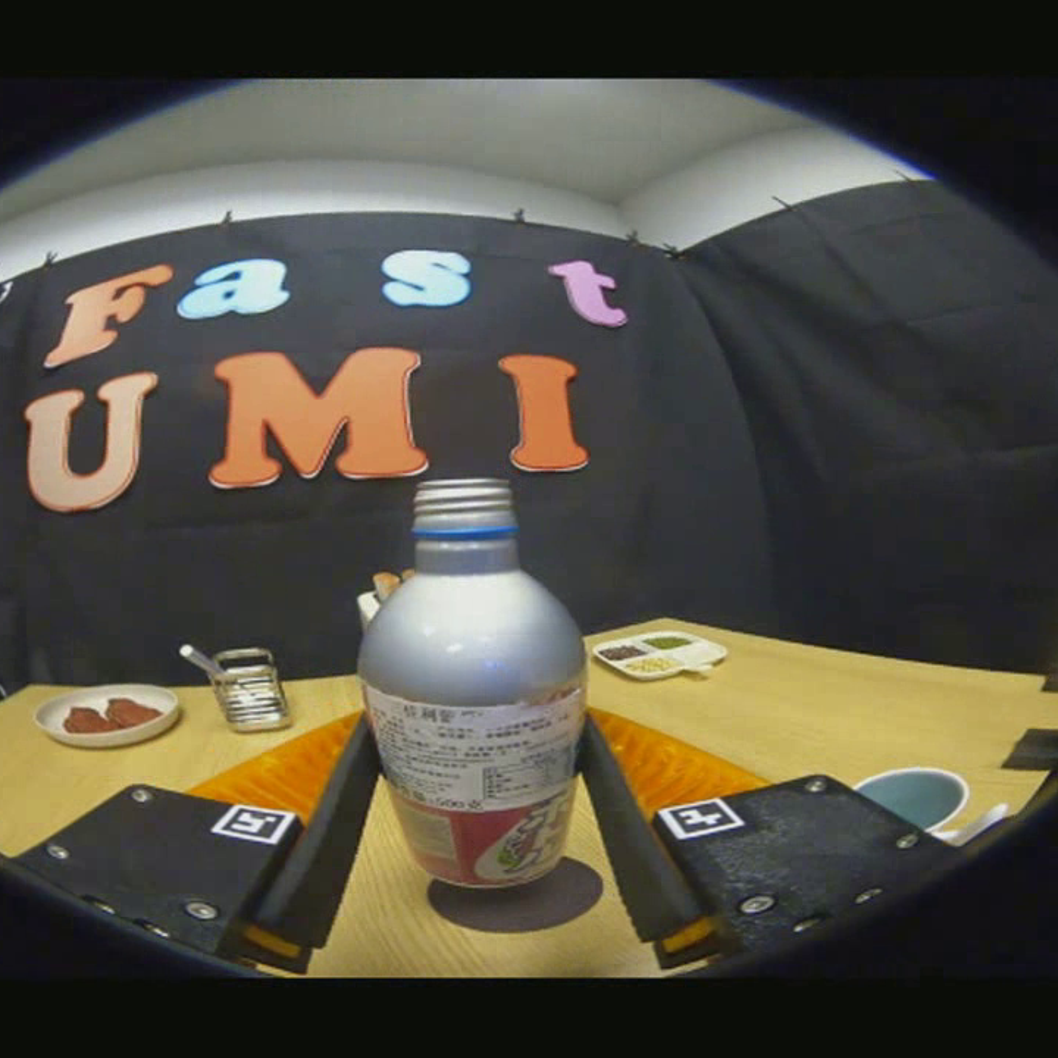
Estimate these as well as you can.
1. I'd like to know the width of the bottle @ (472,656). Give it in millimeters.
about 57 mm
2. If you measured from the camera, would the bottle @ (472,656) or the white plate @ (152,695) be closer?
the bottle
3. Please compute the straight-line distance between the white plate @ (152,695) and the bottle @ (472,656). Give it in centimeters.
about 65.3 cm
